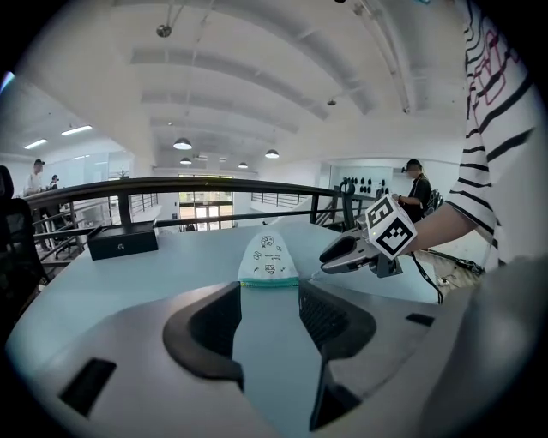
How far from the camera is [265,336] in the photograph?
16.5cm

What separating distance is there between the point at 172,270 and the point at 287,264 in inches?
12.27

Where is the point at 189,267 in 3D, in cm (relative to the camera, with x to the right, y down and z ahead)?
(-23.5, 13.5, 30.9)

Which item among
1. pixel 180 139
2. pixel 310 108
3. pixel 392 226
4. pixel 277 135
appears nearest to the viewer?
pixel 392 226

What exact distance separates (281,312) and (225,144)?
6814mm

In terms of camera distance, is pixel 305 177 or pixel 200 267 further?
pixel 305 177

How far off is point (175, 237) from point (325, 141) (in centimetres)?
539.7

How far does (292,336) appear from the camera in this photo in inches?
6.56

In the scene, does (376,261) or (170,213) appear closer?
(376,261)

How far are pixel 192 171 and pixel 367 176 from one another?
810.5 centimetres

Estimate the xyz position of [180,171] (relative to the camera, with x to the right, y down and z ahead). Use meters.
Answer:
(-4.624, -2.391, 5.411)

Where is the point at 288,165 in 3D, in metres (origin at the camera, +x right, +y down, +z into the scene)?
(0.697, -2.550, 5.934)

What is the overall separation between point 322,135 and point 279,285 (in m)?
5.571

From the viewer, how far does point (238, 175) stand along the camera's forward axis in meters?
7.207

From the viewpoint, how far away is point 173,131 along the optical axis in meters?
3.656

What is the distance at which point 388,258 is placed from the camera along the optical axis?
0.184m

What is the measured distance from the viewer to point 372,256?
0.638 feet

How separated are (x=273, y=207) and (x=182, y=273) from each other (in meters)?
6.775

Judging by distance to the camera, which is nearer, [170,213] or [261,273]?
[261,273]

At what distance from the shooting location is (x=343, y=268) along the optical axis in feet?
0.789

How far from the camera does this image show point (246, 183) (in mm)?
722

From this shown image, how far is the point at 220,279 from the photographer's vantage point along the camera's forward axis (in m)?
0.290

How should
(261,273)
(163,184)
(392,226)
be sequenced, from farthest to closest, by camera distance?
(163,184) > (261,273) > (392,226)
